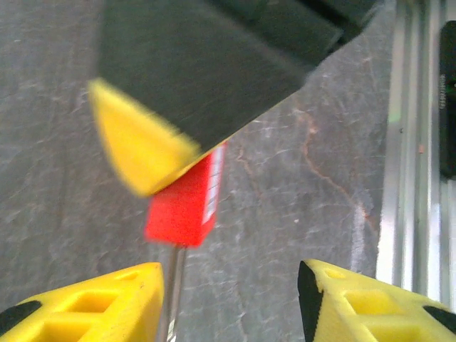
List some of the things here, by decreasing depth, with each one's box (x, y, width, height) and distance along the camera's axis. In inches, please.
aluminum profile rail: [376, 0, 80, 310]; 9.6 in
red screwdriver: [145, 142, 81, 200]; 3.8 in
black plastic part: [98, 0, 263, 152]; 2.7 in

